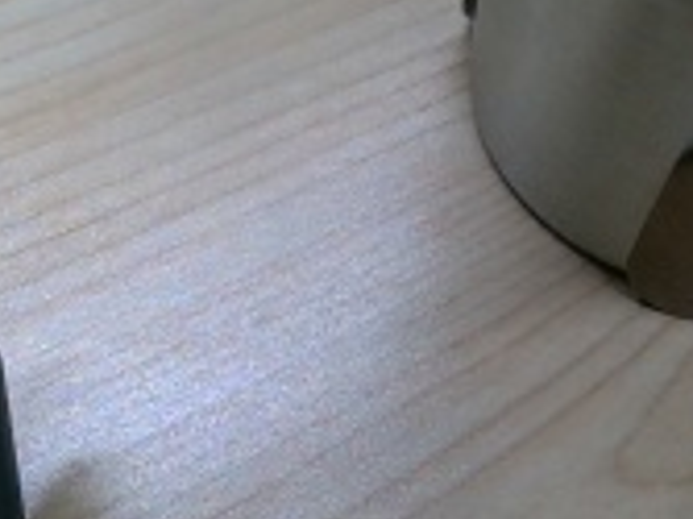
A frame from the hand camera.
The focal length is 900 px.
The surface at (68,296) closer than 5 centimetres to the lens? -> No
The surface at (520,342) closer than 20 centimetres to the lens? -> Yes
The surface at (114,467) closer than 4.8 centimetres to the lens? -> No
